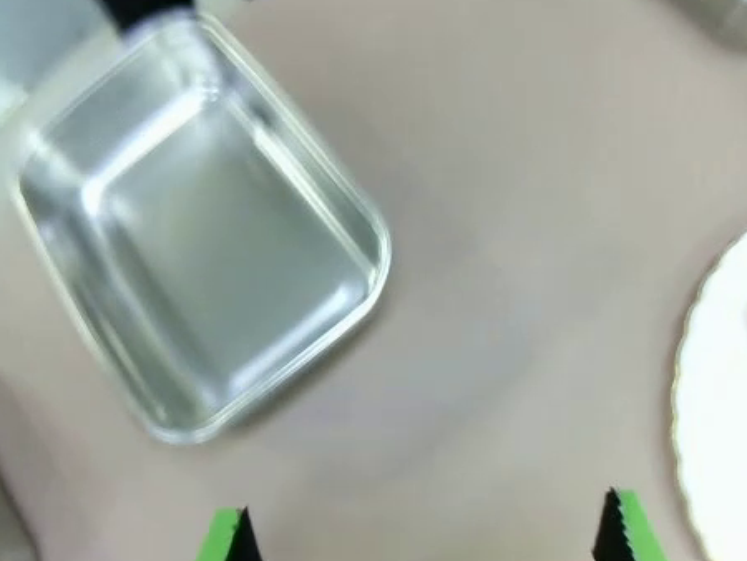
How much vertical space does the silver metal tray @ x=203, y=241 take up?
53 mm

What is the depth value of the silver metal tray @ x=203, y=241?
295 mm

